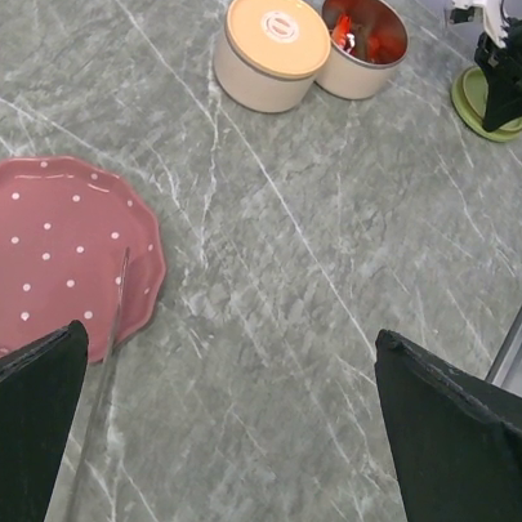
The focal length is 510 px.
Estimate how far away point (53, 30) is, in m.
0.53
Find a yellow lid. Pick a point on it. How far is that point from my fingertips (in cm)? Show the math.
Where the fingertips would meet: pixel (229, 340), depth ≈ 14.9 cm
Yellow lid: pixel (275, 31), depth ≈ 53.0 cm
Ahead = object depth - fingertip depth = 53.0 - 14.9 = 38.1 cm
Right of the fingertips ≈ 3.3 cm
Down from the fingertips ≈ -28.0 cm
Total distance = √(ahead² + right² + down²) = √(38.1² + 3.3² + (-28.0)²) = 47.4 cm
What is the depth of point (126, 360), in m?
0.44
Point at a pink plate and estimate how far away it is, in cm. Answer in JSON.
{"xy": [40, 231], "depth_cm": 44.6}
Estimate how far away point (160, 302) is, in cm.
46.6
